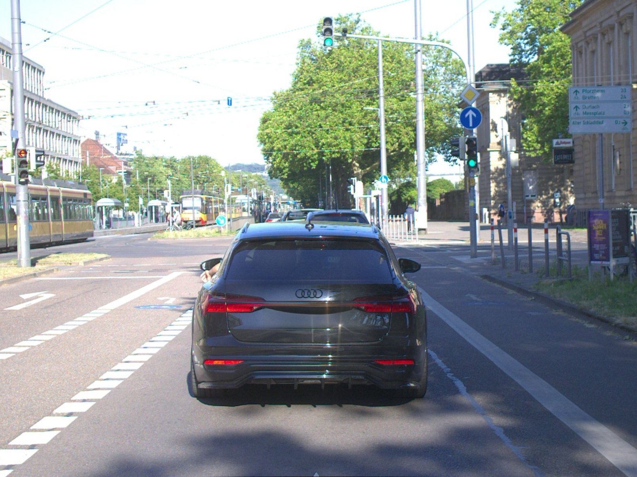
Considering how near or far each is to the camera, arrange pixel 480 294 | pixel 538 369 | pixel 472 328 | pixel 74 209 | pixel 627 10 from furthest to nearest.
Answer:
pixel 74 209 > pixel 627 10 > pixel 480 294 > pixel 472 328 > pixel 538 369

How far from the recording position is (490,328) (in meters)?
16.8

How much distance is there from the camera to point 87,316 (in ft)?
62.1

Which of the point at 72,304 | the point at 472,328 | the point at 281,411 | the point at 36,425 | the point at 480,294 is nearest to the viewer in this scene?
the point at 36,425

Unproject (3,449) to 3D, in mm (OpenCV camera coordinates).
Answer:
(-1999, 1334, 8657)

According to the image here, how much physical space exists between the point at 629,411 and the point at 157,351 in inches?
231

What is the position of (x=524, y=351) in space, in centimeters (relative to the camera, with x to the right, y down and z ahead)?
(215, 118, 1429)

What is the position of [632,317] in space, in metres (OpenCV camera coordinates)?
(3.79, 0.96, 16.53)

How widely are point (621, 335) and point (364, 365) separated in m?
7.09

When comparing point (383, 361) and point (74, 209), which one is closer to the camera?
point (383, 361)

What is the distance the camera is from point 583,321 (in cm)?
1779

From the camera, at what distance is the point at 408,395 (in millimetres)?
10041

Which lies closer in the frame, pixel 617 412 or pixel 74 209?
pixel 617 412

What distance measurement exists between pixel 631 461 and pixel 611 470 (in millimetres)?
291

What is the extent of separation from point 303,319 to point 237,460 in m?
1.75

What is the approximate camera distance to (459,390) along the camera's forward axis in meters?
11.4

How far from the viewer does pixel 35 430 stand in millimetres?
9451

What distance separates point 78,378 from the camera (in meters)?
12.2

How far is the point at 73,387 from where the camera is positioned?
38.2ft

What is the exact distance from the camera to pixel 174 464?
8122mm

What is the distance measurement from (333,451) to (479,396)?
9.53ft

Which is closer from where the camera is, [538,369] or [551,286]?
[538,369]

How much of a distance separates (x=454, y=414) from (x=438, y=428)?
0.61 meters
